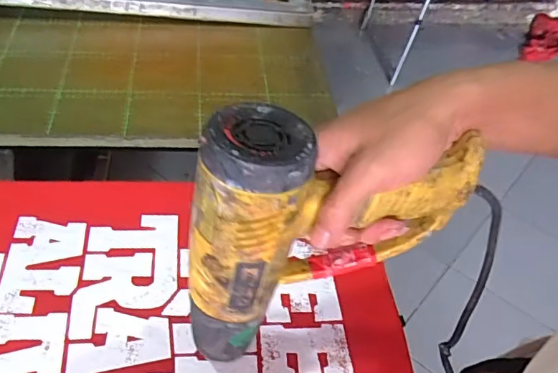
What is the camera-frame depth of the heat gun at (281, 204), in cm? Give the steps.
Edges: (193, 187), (475, 187)
Real size parallel to the image plane: about 21.1 cm
Size in the image = 475 - 193 = 282 px
Focal length: about 500 px
Distance from the camera = focal length * real size / size in the image = 500 * 21.1 / 282 = 37.4 cm
